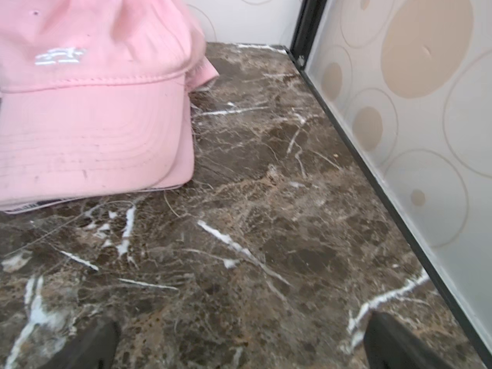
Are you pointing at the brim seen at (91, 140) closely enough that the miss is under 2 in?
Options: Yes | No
No
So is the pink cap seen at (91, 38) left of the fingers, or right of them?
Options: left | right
left
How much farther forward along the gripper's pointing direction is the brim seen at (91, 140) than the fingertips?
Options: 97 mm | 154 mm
97 mm
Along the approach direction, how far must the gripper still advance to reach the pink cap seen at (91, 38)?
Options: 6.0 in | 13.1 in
6.0 in
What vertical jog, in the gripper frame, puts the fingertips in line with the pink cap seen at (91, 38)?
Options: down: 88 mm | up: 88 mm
up: 88 mm
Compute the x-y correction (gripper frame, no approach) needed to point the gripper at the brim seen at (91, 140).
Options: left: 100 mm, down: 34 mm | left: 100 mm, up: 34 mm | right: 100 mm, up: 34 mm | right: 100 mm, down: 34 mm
left: 100 mm, up: 34 mm
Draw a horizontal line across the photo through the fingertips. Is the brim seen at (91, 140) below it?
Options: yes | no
no
